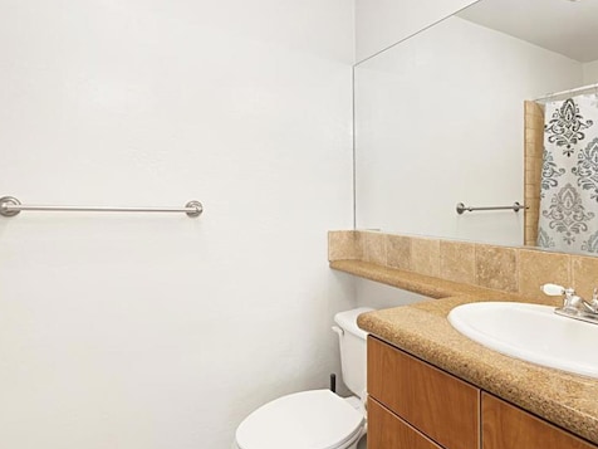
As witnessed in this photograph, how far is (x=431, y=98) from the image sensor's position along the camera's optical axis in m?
1.59

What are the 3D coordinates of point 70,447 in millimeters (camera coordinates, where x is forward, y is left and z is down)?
(1440, 790, 778)

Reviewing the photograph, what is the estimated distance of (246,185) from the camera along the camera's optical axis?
5.59 ft

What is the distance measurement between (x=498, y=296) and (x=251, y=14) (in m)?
1.48

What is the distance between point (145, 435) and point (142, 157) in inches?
41.5

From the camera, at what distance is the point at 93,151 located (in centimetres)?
145

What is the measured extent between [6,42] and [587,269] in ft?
6.17

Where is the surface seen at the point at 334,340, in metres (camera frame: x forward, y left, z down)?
(1.91, -0.18, 0.57)

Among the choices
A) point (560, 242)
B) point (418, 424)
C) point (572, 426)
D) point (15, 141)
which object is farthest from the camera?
point (15, 141)

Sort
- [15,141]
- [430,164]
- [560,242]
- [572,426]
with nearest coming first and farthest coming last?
[572,426], [560,242], [15,141], [430,164]

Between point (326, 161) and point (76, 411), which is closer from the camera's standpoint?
point (76, 411)

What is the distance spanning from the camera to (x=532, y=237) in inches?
46.9

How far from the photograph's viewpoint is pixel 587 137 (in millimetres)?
1051

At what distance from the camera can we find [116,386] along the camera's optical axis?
1.50 metres

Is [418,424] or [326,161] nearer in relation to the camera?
[418,424]

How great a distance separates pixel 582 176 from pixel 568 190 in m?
0.05

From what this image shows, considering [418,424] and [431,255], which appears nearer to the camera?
[418,424]

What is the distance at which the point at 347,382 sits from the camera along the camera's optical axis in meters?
1.64

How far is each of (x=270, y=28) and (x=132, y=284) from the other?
1206 mm

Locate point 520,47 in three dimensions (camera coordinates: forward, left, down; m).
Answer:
(1.25, -0.73, -0.58)

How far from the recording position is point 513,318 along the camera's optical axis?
40.5 inches

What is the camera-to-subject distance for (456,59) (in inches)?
58.1

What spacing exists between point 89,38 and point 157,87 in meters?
0.25
